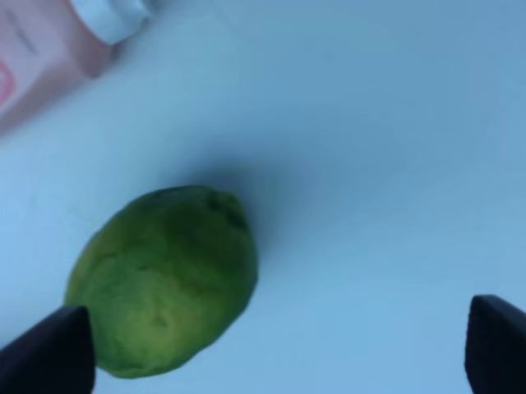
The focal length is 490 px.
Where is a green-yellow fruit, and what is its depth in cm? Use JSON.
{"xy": [163, 279], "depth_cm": 15.0}
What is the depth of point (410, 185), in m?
0.214
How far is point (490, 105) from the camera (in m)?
0.206
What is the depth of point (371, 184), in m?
0.215
